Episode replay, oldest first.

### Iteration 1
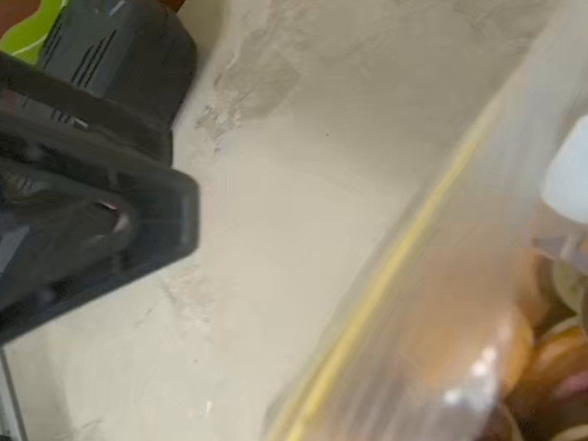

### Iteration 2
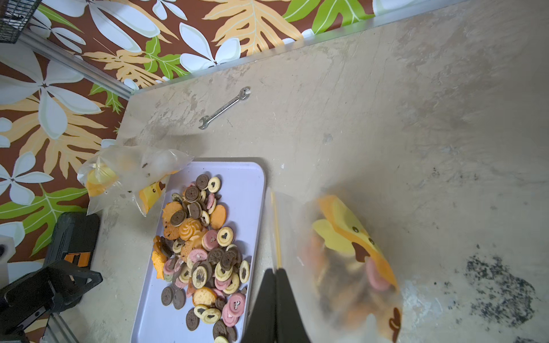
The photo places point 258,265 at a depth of 309 mm.
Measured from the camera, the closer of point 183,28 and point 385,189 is point 385,189.
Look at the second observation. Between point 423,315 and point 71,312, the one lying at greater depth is point 71,312.
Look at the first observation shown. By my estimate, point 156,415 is 325 mm from the camera.
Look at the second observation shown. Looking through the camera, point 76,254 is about 541 mm away.
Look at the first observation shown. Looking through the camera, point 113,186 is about 103 mm away.
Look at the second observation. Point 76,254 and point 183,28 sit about 638 mm from each other.
